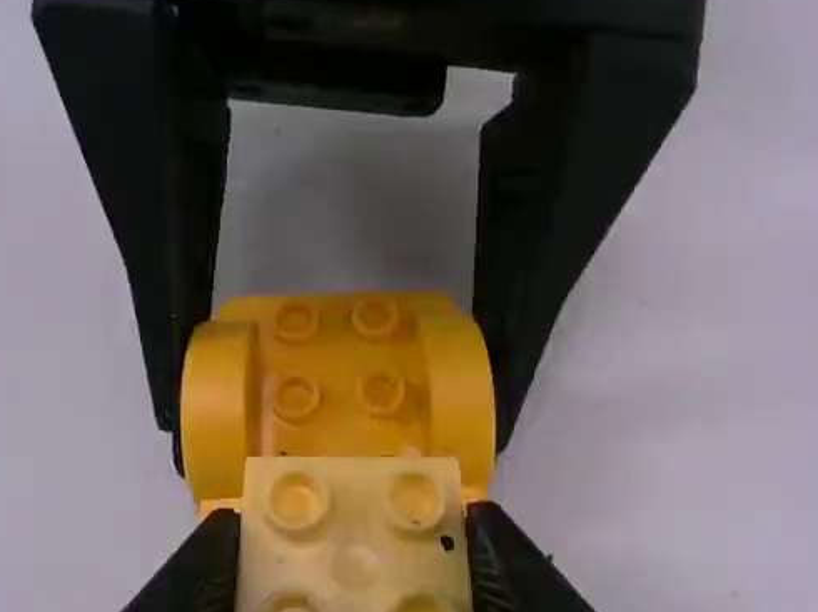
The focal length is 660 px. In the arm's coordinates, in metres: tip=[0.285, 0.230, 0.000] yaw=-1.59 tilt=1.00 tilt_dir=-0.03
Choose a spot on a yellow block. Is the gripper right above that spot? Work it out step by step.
Yellow block: pixel (351, 597)
Where the gripper would land: (360, 544)
Offset right in the image: about -0.002 m
Offset up in the image: about -0.008 m
Image right, in the arm's axes = (cos(yaw), sin(yaw)) = (cos(-1.59), sin(-1.59)) = (-0.019, -1.000)
Image up, in the arm's axes = (-sin(yaw), cos(yaw)) = (1.000, -0.019)
Move = offset right * image right + offset up * image up = -0.002 * (-0.019, -1.000) + (-0.008) * (1.000, -0.019) = (-0.008, 0.002) m
Goal = tip + move = (0.285, 0.230) + (-0.008, 0.002) = (0.277, 0.232) m
Distance to move = sqrt((-0.008)^2 + 0.002^2) = 0.008 m
Lined up (within 0.02 m)? 0.008 < 0.02, so yes
